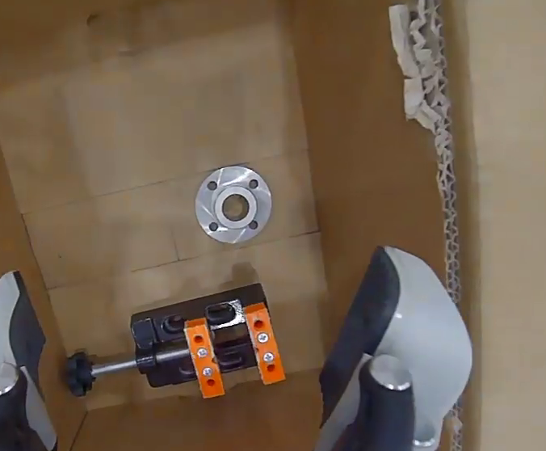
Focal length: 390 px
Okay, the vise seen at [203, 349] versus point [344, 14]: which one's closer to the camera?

point [344, 14]

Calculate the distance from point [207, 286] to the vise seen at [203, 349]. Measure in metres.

0.053 m

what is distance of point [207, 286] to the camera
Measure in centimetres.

30.2 cm

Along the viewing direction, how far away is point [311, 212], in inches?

12.1 in

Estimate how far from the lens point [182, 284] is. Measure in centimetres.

29.8 cm

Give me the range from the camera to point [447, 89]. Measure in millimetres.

146 mm

